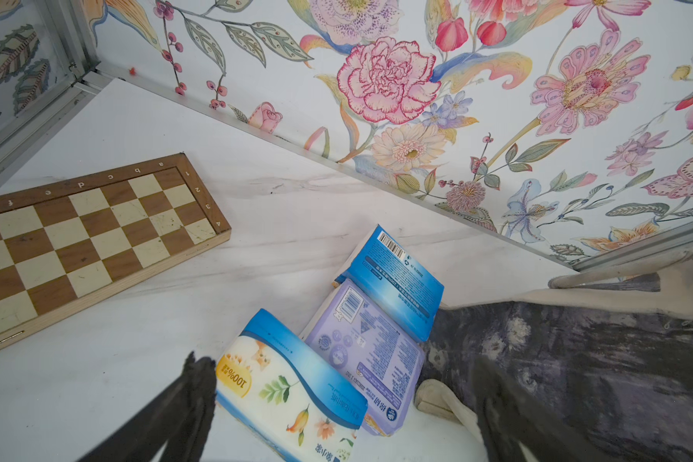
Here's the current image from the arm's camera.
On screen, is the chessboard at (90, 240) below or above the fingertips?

Above.

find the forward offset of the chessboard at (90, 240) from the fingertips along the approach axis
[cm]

About 15.9 centimeters.

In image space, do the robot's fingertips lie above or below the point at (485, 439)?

Above.

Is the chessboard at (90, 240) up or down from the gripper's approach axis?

Down.

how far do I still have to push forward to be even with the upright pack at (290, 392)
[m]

About 0.072 meters.

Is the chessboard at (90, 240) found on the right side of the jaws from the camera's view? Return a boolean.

False

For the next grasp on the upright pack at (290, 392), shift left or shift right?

Left.

